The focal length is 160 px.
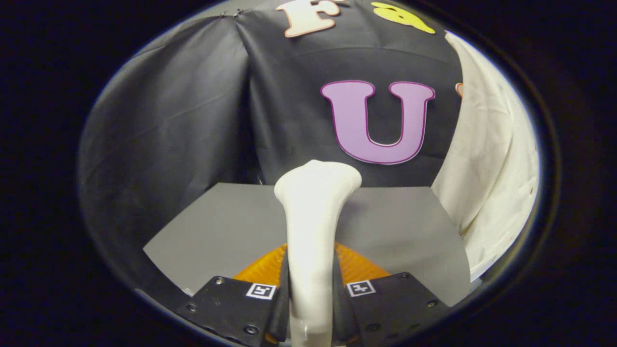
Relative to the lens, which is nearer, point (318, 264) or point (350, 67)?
point (318, 264)

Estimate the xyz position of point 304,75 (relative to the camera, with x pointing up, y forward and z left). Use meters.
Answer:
(0.397, 0.414, 0.024)

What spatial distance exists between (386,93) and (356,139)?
0.693ft

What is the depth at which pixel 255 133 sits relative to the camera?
55.4 cm

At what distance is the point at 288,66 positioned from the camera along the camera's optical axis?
15.68 inches

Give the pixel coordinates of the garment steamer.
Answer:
(313, 226)

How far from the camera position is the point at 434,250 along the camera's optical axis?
136mm

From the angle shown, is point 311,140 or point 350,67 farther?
point 311,140

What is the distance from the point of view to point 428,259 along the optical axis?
12.9 cm

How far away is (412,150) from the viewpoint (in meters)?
0.462

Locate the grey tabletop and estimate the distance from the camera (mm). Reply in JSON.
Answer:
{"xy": [212, 231], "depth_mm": 219}

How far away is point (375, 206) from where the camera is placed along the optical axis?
241 millimetres

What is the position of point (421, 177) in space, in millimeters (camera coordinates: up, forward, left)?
(13, 508, -420)

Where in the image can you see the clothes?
(487, 159)

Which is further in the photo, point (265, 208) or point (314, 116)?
point (314, 116)

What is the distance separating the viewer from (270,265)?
0.097 meters

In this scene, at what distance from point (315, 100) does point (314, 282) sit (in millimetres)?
544

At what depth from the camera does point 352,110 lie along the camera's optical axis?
0.456 metres

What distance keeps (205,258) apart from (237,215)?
0.367 ft

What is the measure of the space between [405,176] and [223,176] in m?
0.676
